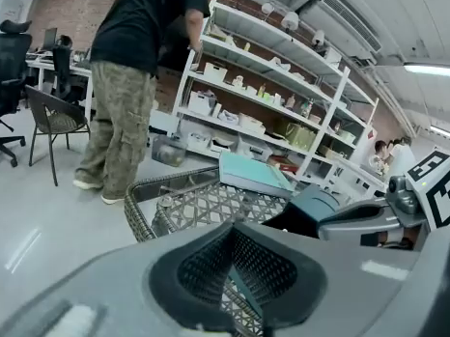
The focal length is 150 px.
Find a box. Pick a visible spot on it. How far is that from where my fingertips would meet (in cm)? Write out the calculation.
Where the fingertips would meet: at (239, 219), depth ≈ 11.0 cm
Box: at (249, 148), depth ≈ 176.0 cm
Ahead = object depth - fingertip depth = 176.0 - 11.0 = 165.0 cm
Right of the fingertips ≈ 24.0 cm
Down from the fingertips ≈ -10.6 cm
Total distance = √(ahead² + right² + down²) = √(165.0² + 24.0² + (-10.6)²) = 167.1 cm
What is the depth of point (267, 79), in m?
2.145
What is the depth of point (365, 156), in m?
2.324
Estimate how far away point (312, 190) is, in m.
0.421
